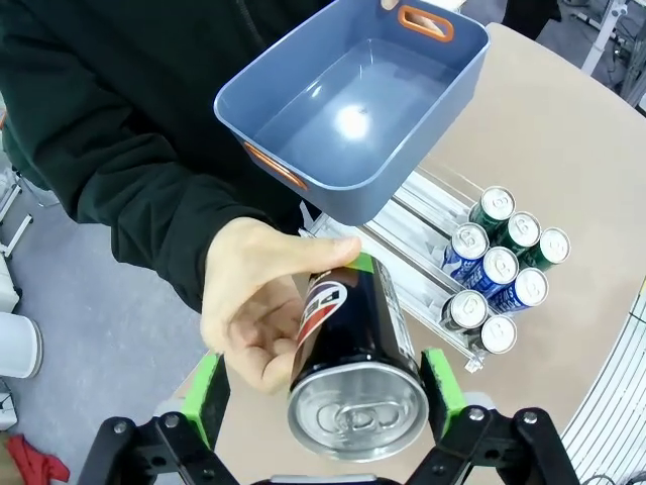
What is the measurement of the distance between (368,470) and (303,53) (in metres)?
0.625

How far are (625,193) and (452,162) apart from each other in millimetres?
403

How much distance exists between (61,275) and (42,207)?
24.81 inches

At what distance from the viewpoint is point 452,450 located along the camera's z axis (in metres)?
0.084

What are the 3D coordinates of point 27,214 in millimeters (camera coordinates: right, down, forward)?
(-2176, -217, 2015)

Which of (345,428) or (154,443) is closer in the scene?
(154,443)

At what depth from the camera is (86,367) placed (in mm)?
1583

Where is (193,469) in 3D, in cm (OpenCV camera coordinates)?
(-3.4, 5.8, 7.6)

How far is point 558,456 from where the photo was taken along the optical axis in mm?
70

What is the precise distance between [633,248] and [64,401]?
2490 mm

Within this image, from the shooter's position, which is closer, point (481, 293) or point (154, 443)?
point (154, 443)

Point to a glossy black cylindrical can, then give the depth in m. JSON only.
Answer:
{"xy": [353, 354], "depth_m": 0.118}

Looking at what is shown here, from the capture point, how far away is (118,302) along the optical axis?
1.669m

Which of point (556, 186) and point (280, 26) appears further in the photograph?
point (556, 186)

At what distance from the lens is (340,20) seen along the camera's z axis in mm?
398

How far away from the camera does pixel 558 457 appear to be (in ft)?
0.229

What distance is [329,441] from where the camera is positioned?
0.413 feet

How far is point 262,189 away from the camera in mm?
611
